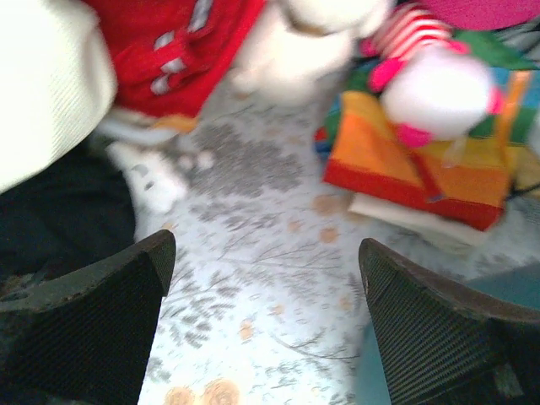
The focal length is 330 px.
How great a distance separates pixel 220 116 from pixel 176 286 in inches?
8.37

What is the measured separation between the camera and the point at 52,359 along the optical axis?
0.068m

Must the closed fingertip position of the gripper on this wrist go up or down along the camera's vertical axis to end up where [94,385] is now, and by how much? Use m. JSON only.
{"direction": "down", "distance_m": 0.031}

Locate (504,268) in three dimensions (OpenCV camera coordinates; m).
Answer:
(0.319, 0.083, 0.439)

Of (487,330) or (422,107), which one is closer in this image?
(487,330)

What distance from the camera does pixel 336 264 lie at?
38.0 cm

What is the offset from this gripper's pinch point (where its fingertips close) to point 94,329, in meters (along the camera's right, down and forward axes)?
(-0.044, 0.016, -0.066)

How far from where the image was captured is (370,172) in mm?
370

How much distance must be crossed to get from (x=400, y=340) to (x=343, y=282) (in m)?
0.279

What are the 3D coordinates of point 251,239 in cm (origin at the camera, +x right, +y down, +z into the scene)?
(-2.1, 3.5, 36.3)

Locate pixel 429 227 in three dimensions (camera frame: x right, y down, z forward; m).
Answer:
(0.190, 0.023, 0.386)

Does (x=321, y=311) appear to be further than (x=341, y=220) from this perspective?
No

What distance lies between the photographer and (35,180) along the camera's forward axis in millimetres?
274

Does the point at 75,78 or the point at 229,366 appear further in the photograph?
the point at 229,366

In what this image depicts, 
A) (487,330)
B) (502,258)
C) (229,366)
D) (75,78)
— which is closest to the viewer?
(487,330)

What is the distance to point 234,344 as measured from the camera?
0.332m

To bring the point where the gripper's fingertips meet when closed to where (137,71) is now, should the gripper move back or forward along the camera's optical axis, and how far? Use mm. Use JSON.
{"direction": "forward", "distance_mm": 89}

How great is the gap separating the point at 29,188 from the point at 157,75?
0.475 ft

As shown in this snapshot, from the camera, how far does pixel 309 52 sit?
0.356 metres

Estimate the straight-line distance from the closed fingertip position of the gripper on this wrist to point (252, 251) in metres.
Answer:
0.213

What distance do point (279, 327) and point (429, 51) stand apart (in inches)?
14.35

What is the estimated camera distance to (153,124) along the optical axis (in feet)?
0.925

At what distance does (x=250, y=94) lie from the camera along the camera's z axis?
16.60 inches

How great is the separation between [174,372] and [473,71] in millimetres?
466

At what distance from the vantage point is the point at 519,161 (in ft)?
1.509

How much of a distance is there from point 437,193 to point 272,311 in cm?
23.1

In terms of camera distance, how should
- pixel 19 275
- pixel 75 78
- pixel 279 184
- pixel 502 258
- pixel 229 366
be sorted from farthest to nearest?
pixel 502 258 > pixel 279 184 > pixel 229 366 > pixel 19 275 > pixel 75 78
